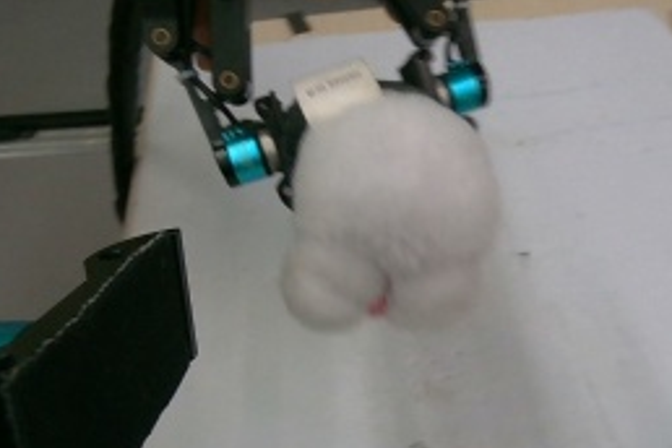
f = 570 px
Looking at the picture, what's the actual width of the white tag at (339, 89) in centimeters?
1.7 cm
What's the distance to the plush at (397, 186) from the camera position in centimeters?
10.8 cm
How far away does the white tag at (339, 89) sit from the point where this was shot in centimeters?
12.2 cm
